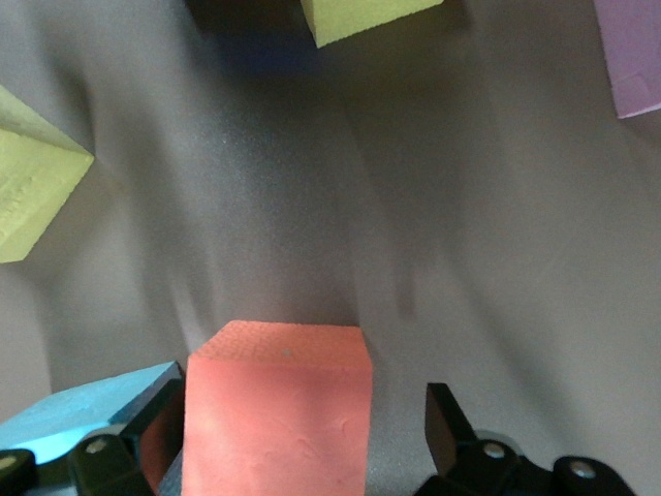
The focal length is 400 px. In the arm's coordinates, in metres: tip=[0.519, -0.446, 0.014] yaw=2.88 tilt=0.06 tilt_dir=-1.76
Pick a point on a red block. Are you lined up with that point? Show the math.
Red block: at (279, 408)
Going straight down, the gripper lands at: (308, 403)
Error right in the picture ≈ -0.007 m
Error up in the picture ≈ 0.015 m
Picture right, in the arm's axes = (cos(yaw), sin(yaw)) = (cos(2.88), sin(2.88)) = (-0.966, 0.259)
Picture up, in the arm's axes = (-sin(yaw), cos(yaw)) = (-0.259, -0.966)
Move = error right × picture right + error up × picture up = -0.007 × (-0.966, 0.259) + 0.015 × (-0.259, -0.966) = (0.003, -0.016) m
Target = tip + move = (0.519, -0.446) + (0.003, -0.016) = (0.522, -0.462) m
Distance to move = √(0.003² + (-0.016)²) = 0.016 m
Lined up (within 0.02 m)? 0.016 < 0.02, so yes
